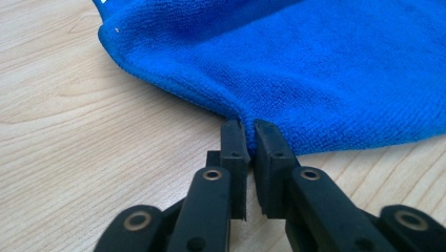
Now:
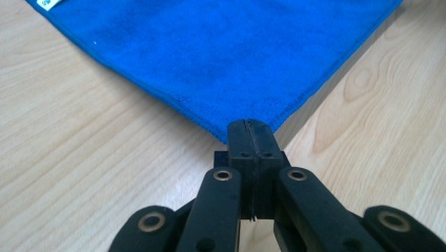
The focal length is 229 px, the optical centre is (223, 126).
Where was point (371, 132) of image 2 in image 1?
out of view
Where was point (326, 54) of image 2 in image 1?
out of view
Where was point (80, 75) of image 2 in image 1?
[144, 143]
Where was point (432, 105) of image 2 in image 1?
out of view
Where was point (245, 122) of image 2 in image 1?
moved
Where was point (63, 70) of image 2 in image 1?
[119, 132]
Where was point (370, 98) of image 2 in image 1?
out of view
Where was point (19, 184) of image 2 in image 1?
out of view
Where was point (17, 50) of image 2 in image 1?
[61, 90]
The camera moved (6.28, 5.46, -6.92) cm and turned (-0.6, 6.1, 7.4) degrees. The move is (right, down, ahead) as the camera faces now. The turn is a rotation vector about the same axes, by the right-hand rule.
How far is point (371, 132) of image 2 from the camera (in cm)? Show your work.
In image 1: out of view, so can't triangulate
Depth ≈ 16.6 cm
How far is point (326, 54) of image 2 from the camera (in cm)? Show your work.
In image 1: out of view, so can't triangulate
Depth ≈ 19.9 cm
